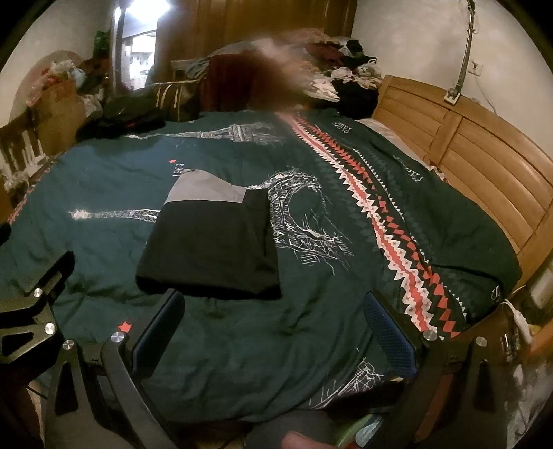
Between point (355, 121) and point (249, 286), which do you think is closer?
point (249, 286)

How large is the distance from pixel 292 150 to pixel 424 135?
29.04 inches

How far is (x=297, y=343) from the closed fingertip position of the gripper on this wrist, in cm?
22.2

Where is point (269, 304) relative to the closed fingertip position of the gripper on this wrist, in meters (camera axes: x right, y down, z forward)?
(-0.011, 0.085, 0.216)

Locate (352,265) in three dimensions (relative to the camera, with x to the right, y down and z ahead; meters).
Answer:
(0.160, 0.068, 0.418)

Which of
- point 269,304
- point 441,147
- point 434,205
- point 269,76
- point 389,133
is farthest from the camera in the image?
point 269,76

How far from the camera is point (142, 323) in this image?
72 millimetres

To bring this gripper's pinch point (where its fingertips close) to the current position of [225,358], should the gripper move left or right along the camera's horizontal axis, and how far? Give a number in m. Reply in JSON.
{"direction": "left", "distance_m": 0.076}

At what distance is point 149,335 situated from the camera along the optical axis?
7.0 centimetres

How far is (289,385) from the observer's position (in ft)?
0.82

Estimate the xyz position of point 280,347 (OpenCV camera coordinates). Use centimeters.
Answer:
(0.8, 17.7, 29.4)

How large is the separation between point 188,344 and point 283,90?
158.9cm

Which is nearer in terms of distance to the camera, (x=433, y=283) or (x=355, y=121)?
(x=433, y=283)

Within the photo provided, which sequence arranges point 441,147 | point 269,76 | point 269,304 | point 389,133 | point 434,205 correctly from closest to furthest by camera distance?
point 269,304
point 434,205
point 441,147
point 389,133
point 269,76

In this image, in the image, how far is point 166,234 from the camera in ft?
1.26

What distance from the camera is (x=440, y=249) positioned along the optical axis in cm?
43.4

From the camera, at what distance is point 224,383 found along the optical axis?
0.794 ft

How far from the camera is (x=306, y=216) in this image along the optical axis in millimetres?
512

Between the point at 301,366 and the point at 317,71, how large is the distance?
1790 mm

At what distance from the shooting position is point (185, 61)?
1.24 metres

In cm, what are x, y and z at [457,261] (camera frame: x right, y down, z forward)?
(46.9, 7.6, 39.4)

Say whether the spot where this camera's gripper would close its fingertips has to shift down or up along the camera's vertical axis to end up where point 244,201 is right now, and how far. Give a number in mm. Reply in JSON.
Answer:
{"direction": "up", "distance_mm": 109}

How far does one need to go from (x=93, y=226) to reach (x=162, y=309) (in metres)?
0.50

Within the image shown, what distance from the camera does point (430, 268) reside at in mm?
386

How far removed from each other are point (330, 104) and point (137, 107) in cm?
118.9

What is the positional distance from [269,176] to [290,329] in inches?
17.46

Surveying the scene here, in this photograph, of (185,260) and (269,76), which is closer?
(185,260)
